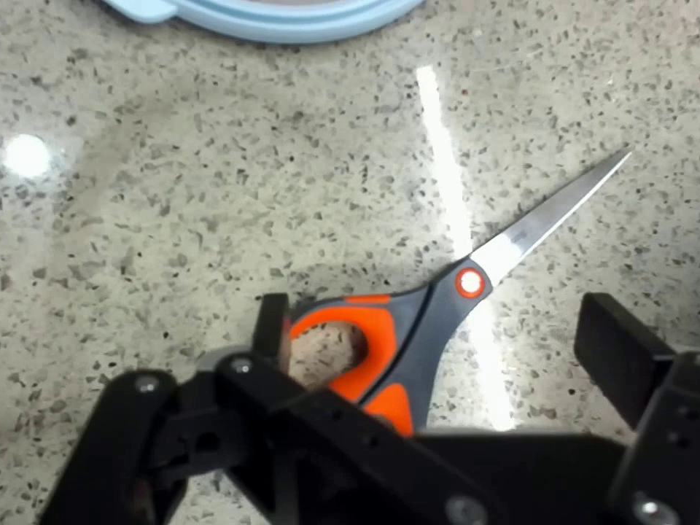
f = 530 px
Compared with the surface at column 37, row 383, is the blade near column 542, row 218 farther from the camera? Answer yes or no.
yes
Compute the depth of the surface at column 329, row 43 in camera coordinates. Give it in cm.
22 cm
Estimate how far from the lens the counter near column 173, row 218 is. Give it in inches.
8 in
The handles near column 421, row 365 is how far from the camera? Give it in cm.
19 cm
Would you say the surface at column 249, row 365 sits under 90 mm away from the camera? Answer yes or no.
no
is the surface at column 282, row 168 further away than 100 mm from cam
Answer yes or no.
yes
